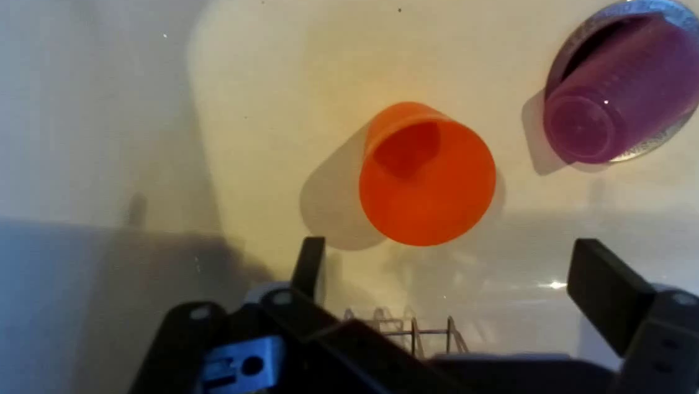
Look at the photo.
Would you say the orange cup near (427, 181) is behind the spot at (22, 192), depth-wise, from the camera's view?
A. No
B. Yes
A

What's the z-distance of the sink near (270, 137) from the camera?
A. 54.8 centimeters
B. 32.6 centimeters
B

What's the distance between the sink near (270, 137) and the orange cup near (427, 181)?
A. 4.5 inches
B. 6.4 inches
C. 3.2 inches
A

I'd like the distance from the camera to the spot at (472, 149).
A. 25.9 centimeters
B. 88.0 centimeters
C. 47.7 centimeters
A

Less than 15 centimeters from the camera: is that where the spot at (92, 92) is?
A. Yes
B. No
B

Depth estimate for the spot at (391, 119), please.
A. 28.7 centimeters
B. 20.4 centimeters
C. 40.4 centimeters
A

